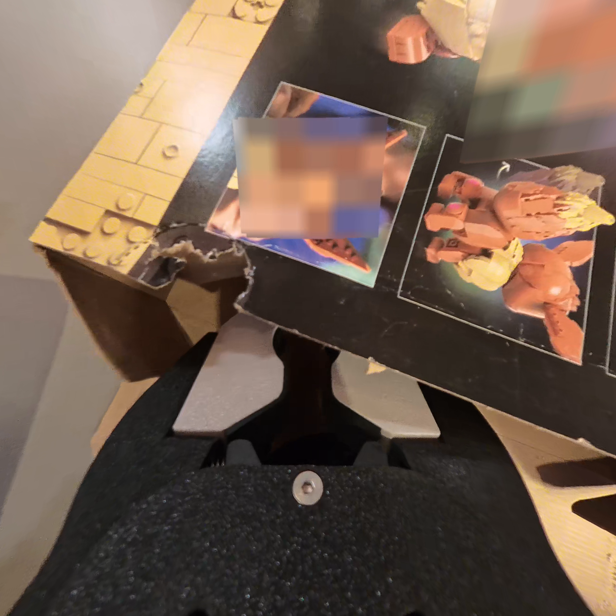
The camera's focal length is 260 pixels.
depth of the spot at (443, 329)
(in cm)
Estimated at 6.4 centimetres.
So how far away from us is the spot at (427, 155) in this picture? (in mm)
It's 76 millimetres away.
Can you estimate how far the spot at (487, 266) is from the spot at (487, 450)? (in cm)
4.5 centimetres or so.
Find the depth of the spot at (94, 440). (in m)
Roughly 0.127 metres.
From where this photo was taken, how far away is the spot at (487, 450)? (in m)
That's 0.061 metres.
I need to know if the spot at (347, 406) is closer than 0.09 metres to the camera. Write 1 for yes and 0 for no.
1
